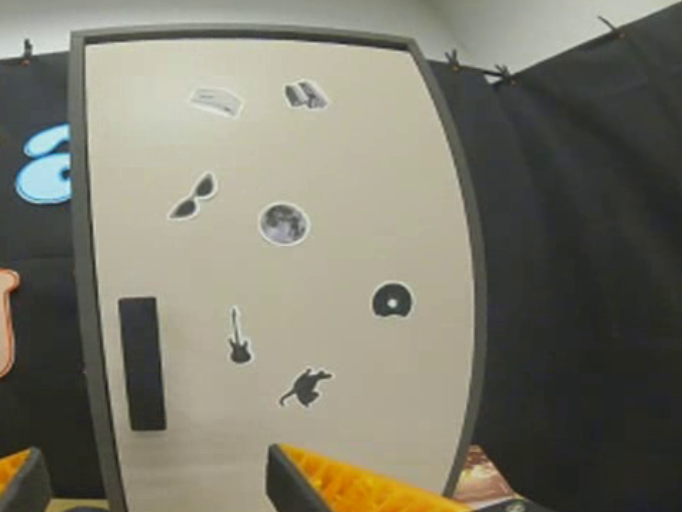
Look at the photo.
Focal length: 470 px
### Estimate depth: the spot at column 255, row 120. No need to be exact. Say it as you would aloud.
Forty-two centimetres.

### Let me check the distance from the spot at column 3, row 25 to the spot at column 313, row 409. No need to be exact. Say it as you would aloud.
One hundred eighty-seven centimetres.

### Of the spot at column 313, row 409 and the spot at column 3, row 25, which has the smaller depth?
The spot at column 313, row 409.

